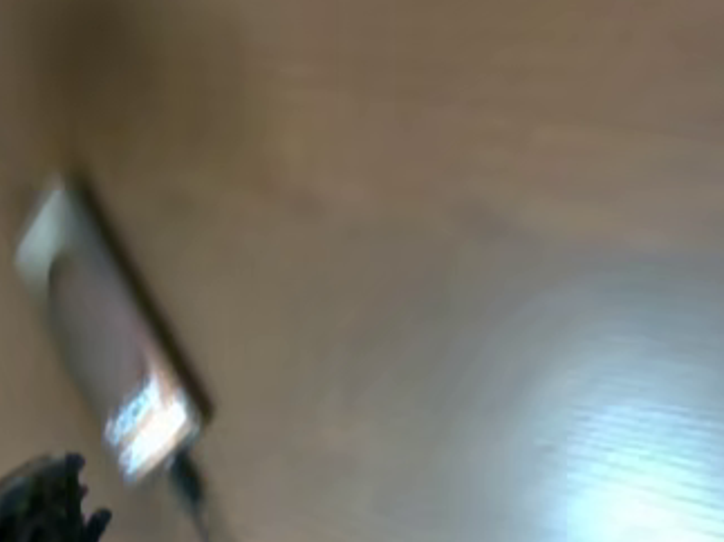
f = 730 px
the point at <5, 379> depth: 49 cm
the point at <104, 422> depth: 42 cm
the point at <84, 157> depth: 42 cm
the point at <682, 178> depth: 24 cm
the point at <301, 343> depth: 34 cm
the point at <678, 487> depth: 25 cm
